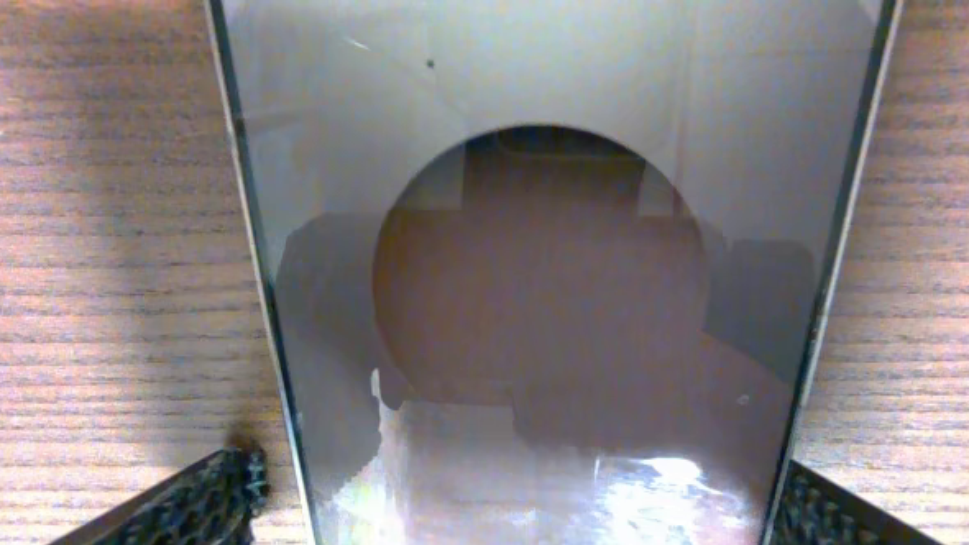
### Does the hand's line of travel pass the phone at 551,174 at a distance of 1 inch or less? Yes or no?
no

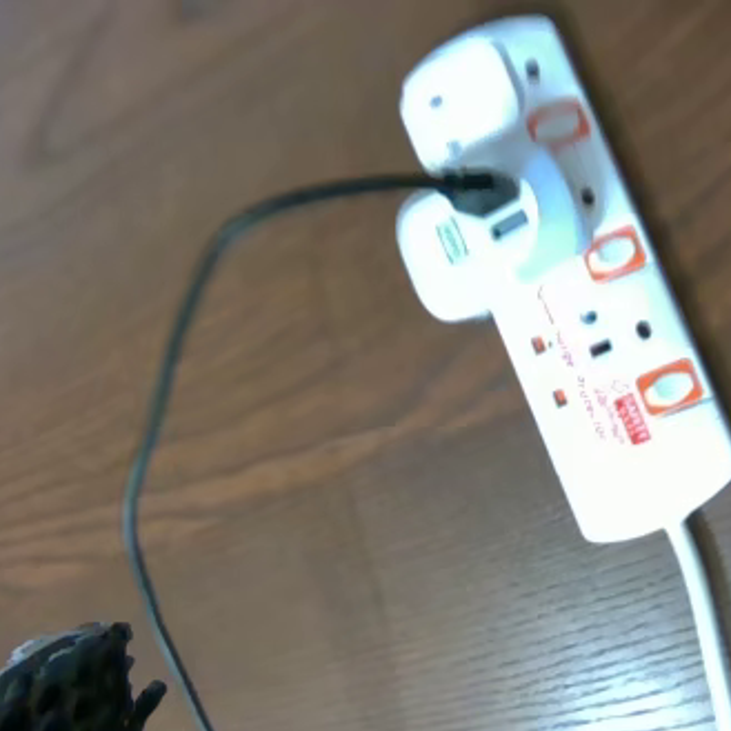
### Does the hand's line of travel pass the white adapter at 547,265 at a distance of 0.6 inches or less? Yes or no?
no

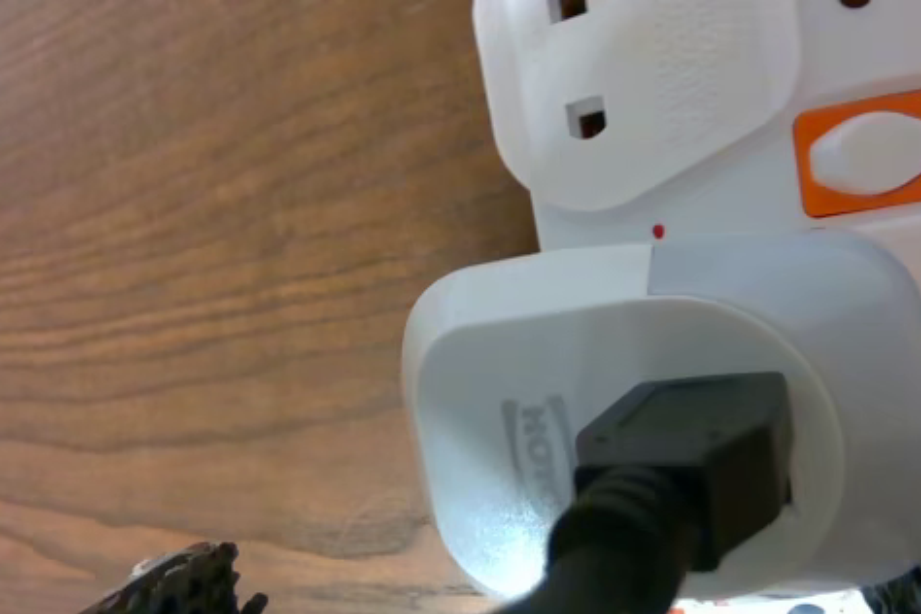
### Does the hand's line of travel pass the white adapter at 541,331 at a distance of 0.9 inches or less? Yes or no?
no

